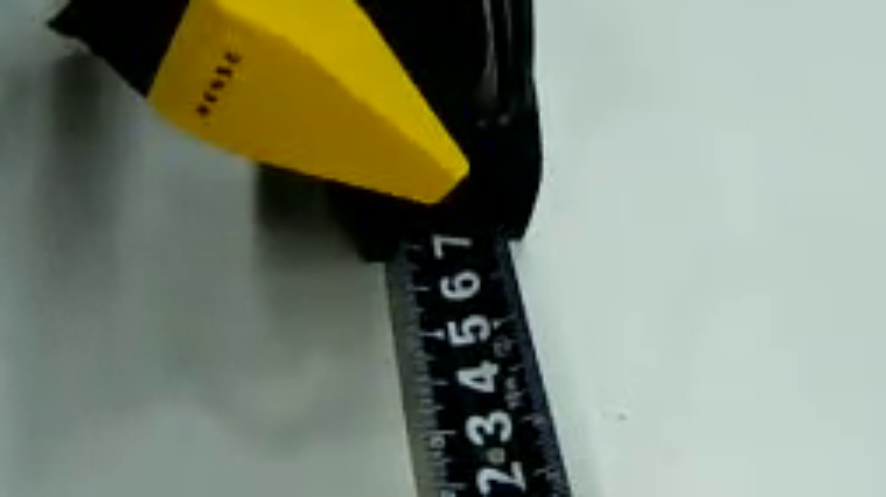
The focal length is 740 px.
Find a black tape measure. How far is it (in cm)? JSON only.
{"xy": [481, 421], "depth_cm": 12.2}
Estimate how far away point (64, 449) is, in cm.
13.7
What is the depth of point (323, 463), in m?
0.137
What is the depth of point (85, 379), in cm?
14.7
